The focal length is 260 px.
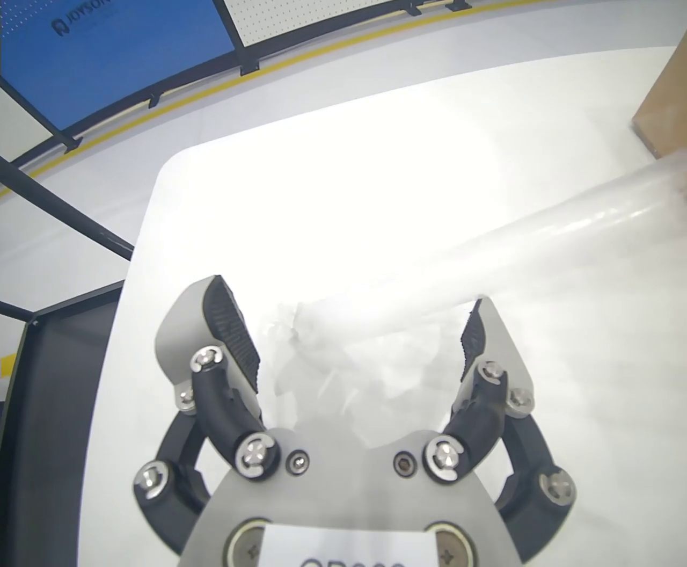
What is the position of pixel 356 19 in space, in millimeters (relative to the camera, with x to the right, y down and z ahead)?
(34, -1754, 1584)

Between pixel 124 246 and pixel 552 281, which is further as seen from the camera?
pixel 124 246

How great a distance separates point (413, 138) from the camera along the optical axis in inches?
8.51

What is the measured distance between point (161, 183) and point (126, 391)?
204mm

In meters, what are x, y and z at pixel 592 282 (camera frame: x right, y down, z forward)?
(0.139, -0.001, 0.140)

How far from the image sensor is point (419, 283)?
0.513 ft

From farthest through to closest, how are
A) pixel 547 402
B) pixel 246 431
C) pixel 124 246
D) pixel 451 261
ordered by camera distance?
pixel 124 246, pixel 451 261, pixel 547 402, pixel 246 431

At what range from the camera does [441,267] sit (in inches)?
6.23

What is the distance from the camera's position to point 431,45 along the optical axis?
142.4cm

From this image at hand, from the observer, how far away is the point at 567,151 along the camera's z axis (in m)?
0.18

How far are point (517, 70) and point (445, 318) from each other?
265 mm

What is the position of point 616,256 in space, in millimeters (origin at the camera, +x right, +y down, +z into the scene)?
(159, -17, 142)

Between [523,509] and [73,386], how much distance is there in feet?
2.20

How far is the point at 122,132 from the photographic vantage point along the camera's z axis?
159.0cm

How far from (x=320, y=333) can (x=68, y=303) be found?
652 mm

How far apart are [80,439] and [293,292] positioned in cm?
52.0

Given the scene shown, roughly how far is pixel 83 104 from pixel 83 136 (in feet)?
0.88

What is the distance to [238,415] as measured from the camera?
0.07 meters

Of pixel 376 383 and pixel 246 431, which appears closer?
pixel 246 431

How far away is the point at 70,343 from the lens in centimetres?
46.9

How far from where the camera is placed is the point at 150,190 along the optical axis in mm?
1267

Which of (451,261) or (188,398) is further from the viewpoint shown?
(451,261)

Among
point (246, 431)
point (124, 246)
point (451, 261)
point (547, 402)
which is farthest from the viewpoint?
point (124, 246)
